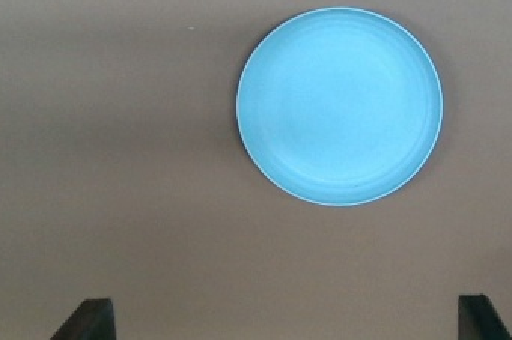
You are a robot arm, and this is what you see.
Would the gripper have to move left or right to meet the blue plate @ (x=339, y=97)?
right

depth of the blue plate
583mm

State the up/down offset of the blue plate from the gripper's pointing line in the end effector's frame.
up: 6mm

